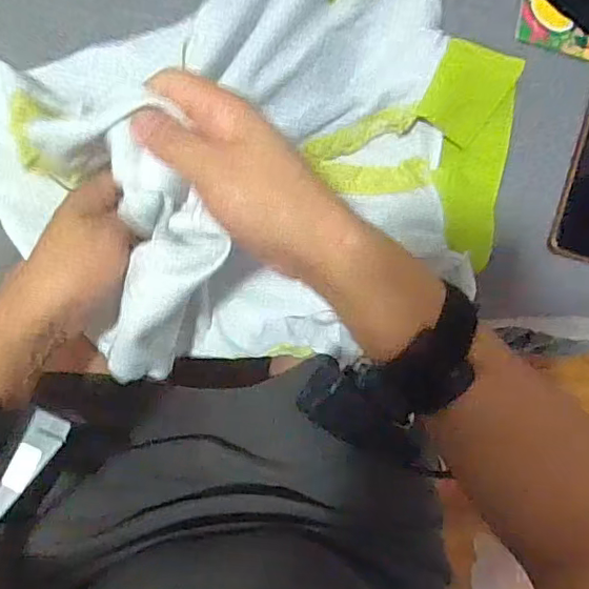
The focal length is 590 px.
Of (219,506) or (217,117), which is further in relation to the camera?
(219,506)

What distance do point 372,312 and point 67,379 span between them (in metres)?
0.257

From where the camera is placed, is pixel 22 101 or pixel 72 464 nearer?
pixel 22 101

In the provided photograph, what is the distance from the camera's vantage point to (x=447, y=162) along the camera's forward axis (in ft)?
1.658

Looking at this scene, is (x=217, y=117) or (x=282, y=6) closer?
(x=217, y=117)

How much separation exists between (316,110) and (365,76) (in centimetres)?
6.2

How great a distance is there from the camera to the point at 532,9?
0.552m

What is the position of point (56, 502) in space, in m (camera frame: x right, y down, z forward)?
(-0.173, 0.151, 0.410)

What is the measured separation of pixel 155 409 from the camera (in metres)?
0.466

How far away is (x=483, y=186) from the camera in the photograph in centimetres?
51.1

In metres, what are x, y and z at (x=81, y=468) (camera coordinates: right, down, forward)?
(-0.159, 0.131, 0.426)

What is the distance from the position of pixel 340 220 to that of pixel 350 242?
0.012 m

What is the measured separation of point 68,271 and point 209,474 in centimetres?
20.7

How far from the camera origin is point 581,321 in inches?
26.63

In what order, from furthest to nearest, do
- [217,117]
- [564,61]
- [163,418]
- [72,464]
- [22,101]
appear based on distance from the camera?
[564,61]
[163,418]
[72,464]
[22,101]
[217,117]

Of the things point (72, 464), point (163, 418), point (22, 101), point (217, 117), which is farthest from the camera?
point (163, 418)

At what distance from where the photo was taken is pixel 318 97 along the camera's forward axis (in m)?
0.465

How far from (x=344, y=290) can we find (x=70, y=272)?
166 mm

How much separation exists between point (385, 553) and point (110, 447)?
0.746 feet

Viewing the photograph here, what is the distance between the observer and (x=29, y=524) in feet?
1.318

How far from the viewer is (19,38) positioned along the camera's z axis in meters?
0.490

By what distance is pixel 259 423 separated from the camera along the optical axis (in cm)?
47.8

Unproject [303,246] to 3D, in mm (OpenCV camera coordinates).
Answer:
(4, -22, 287)
